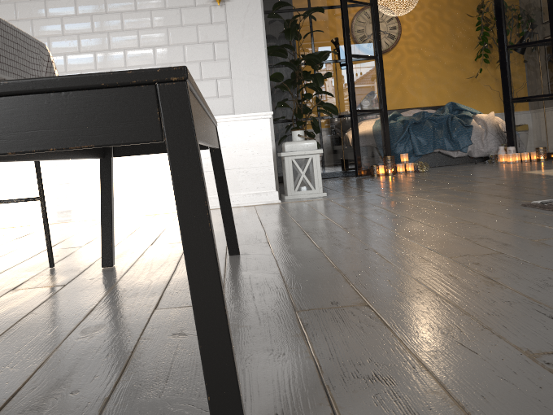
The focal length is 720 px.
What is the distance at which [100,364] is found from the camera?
50.6 inches

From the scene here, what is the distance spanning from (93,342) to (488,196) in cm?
285

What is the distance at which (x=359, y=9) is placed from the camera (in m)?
7.17

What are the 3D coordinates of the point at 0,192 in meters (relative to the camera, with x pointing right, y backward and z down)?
(-1.77, -4.60, -0.10)

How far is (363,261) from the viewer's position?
6.94 ft

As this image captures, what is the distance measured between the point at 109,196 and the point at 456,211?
1.63 metres

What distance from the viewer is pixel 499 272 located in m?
1.79

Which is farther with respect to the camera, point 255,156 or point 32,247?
point 255,156

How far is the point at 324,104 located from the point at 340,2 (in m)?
1.02

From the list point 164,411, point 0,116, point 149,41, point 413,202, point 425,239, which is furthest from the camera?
point 149,41

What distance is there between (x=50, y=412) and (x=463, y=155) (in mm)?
7381

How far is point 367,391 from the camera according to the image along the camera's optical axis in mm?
1024

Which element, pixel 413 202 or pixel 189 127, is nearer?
pixel 189 127

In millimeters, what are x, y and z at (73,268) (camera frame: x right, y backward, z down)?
(-697, -2498, 206)

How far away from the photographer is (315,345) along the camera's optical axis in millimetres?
1281

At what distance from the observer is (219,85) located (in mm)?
4606

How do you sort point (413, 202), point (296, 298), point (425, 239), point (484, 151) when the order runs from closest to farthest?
1. point (296, 298)
2. point (425, 239)
3. point (413, 202)
4. point (484, 151)

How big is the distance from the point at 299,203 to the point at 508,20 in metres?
4.21

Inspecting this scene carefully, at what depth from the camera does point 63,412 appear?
41.2 inches

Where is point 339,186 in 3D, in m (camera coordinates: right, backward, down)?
(0.52, -5.92, -0.17)

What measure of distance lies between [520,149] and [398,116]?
1496mm

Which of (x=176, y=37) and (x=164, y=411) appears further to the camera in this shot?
(x=176, y=37)

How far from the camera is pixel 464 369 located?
42.6 inches
